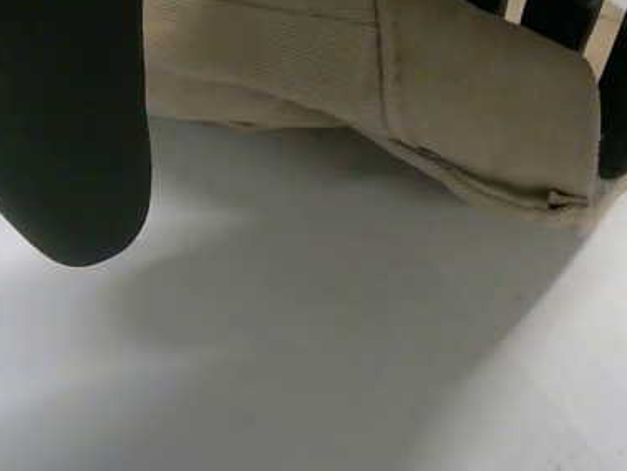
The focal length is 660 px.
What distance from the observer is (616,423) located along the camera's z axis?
0.178 m

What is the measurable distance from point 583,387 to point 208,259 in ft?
0.366

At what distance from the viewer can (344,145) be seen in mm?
210

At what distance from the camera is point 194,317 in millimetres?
158

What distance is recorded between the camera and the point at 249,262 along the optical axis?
0.173 metres

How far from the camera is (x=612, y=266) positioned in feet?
0.750

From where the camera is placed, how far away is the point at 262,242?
0.584 ft

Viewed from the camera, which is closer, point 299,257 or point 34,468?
point 34,468

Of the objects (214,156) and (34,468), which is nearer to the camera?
(34,468)

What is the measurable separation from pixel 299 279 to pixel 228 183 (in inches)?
1.40

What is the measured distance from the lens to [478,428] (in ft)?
0.529

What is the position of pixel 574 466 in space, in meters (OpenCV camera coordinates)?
(0.067, 0.060, 0.163)

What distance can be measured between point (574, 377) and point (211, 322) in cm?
10.5

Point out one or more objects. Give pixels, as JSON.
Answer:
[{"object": "raised waistband", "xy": [355, 38]}]

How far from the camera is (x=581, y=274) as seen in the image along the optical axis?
8.58 inches

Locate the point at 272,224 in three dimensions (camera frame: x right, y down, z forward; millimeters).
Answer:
(-11, -3, 183)

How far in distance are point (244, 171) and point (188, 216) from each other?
24 millimetres
